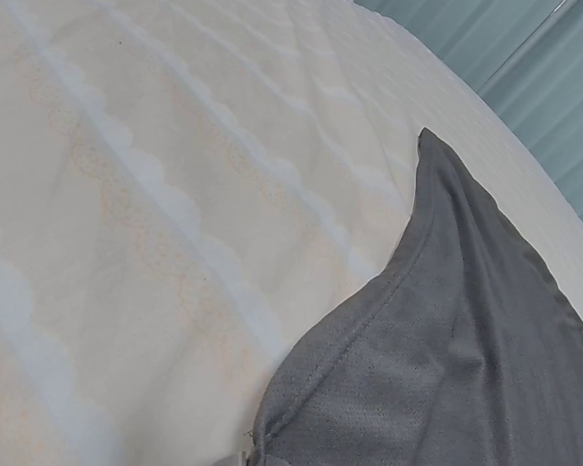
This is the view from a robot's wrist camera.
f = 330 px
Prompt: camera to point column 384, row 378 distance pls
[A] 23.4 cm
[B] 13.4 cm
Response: B

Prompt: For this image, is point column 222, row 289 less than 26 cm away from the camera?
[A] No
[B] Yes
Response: B

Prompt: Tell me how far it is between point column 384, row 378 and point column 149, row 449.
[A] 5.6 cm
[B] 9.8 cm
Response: B

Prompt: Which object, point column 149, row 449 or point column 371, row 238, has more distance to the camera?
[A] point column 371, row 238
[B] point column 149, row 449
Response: A

